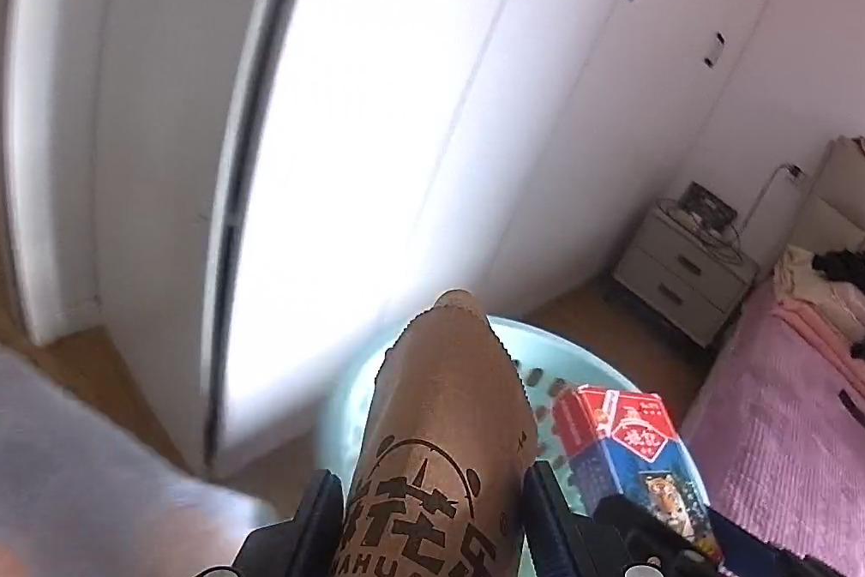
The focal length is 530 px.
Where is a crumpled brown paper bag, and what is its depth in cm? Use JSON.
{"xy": [435, 487], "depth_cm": 9.9}
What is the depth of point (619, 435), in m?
0.201
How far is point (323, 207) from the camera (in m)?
0.662
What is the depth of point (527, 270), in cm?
146.0
